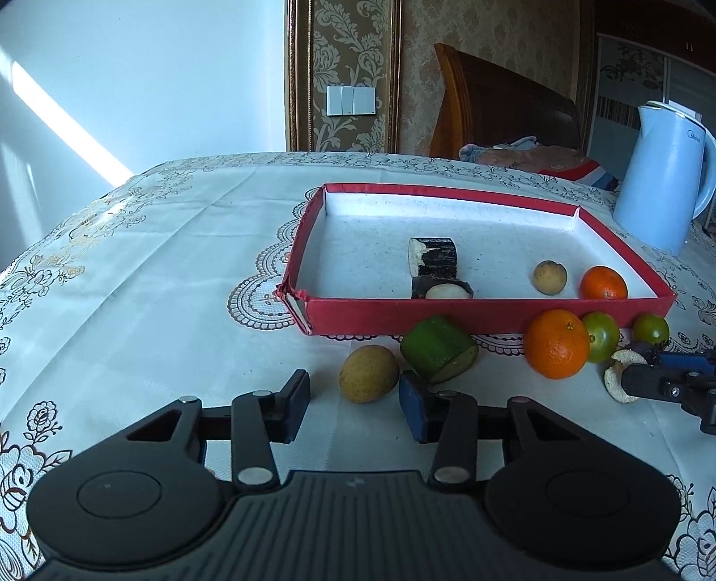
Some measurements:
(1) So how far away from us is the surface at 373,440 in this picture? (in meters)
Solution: 0.14 meters
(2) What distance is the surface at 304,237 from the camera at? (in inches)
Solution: 10 inches
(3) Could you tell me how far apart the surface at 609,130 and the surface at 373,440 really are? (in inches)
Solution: 154 inches
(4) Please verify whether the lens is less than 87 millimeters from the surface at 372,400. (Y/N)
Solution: N
